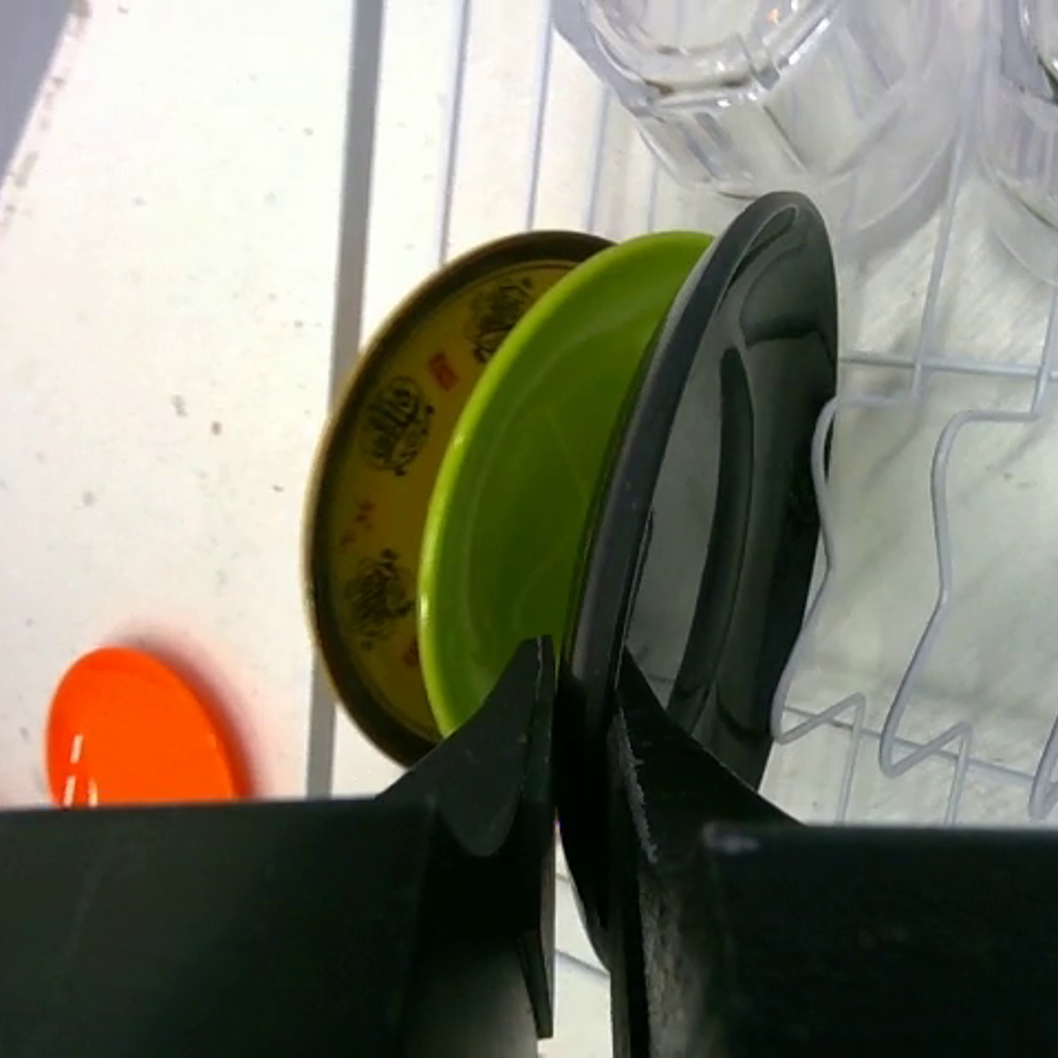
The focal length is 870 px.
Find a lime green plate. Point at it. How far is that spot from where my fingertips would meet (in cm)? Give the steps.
Where the fingertips would meet: at (578, 647), depth ≈ 14.9 cm
Lime green plate: at (512, 497), depth ≈ 17.9 cm
Ahead = object depth − fingertip depth = 17.9 − 14.9 = 3.0 cm
Right of the fingertips ≈ -1.4 cm
Down from the fingertips ≈ -2.7 cm
Distance = √(ahead² + right² + down²) = √(3.0² + (-1.4)² + (-2.7)²) = 4.3 cm
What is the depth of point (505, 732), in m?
0.102
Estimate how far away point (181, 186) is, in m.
0.397
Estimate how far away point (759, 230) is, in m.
0.147
